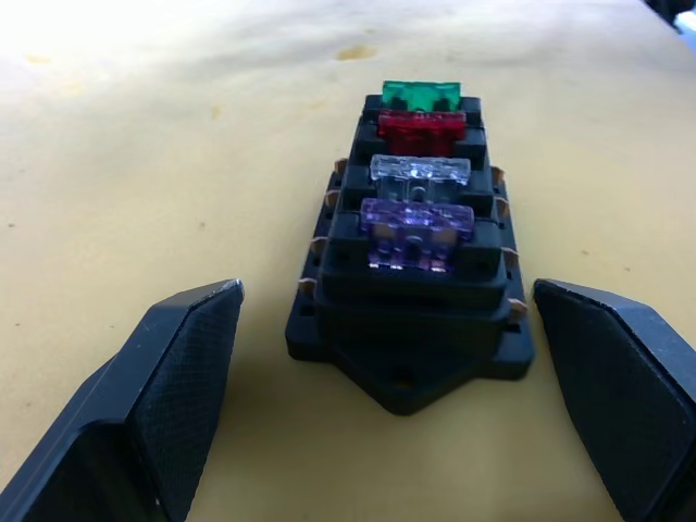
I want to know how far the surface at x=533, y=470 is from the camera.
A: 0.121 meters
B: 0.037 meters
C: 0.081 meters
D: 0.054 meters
C
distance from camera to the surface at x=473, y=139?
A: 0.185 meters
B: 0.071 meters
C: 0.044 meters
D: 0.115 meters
D
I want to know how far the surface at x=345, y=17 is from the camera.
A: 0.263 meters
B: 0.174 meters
A
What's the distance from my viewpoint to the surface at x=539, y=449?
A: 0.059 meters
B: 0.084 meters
B
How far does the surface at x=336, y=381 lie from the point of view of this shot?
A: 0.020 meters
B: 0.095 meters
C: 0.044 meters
B
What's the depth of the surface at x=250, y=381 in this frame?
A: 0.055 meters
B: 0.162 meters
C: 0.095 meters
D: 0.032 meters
C
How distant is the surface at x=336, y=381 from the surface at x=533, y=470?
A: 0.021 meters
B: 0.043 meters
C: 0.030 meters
B
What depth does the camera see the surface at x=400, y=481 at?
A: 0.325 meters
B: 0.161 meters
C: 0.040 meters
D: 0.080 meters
D
